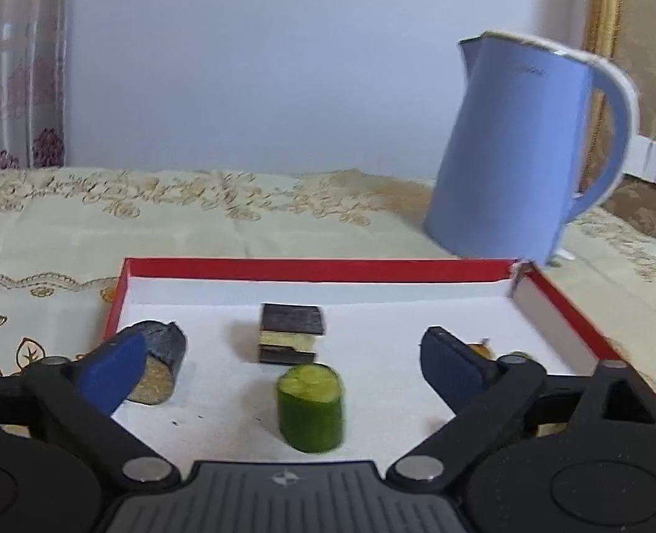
Query: Which object lies further away from the lens, the spot at pixel column 122, row 33 or the spot at pixel column 183, row 313?
Result: spot at pixel column 122, row 33
Query: At what distance from the camera does the spot at pixel column 491, row 136 appear in centimetres?
Result: 41.2
Query: I'd like to know the distance between the spot at pixel column 122, row 33 and the spot at pixel column 10, row 102. I need it in centimetres.
Result: 33.5
Query: how far away is the spot at pixel column 10, row 102 from the camera in this shot
I need it in centimetres.
Result: 89.2
Query: Depth estimate for the spot at pixel column 173, row 519, please. I need it in centimetres.
Result: 5.2
Query: Quick sanity check: the spot at pixel column 136, row 15 more than 200 centimetres out from the camera? Answer yes or no.
Result: No.
